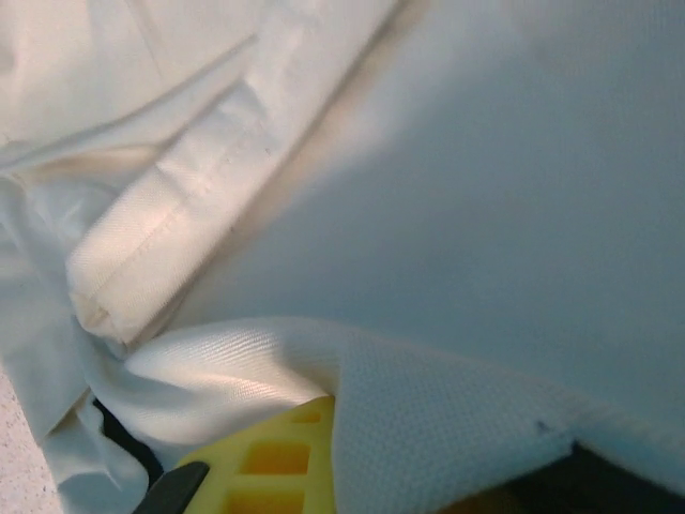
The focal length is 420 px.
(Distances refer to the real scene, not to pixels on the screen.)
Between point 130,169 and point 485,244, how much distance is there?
165 millimetres

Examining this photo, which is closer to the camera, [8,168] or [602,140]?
[602,140]

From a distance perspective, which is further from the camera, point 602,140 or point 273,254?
point 273,254

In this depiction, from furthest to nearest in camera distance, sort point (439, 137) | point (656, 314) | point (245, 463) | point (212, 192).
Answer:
point (212, 192)
point (439, 137)
point (656, 314)
point (245, 463)

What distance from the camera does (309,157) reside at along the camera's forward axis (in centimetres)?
16.1

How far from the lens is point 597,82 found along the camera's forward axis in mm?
123

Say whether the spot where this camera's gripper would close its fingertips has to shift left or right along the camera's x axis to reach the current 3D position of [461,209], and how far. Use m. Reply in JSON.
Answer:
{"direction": "right", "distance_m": 0.036}

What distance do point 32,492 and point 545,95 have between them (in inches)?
18.55

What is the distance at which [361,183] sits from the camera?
0.496ft

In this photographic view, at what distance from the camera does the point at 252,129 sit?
15.9 centimetres

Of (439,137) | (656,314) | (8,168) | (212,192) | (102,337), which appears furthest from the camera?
(8,168)

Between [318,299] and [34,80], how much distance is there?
20.2 cm

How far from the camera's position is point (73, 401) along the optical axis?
0.214 meters

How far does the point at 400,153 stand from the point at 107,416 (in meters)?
0.176

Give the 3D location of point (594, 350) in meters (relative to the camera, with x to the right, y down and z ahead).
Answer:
(0.070, 0.025, 0.117)

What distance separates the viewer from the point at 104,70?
0.202 m

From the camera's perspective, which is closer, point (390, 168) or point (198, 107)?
point (390, 168)

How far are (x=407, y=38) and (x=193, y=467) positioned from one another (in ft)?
0.460

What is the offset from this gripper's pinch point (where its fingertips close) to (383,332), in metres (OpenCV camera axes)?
(0.012, -0.010, 0.050)

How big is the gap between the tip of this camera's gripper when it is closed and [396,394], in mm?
28

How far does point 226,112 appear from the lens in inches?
6.38

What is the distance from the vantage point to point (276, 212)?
6.69 inches

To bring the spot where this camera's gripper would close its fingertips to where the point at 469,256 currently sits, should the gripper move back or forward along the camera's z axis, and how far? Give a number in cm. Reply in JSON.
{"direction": "forward", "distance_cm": 4.0}

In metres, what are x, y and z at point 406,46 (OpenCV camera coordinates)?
(0.021, -0.073, 0.142)

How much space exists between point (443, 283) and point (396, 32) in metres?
0.087

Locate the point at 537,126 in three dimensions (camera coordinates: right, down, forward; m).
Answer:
(0.060, -0.041, 0.128)

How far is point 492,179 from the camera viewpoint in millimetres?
131
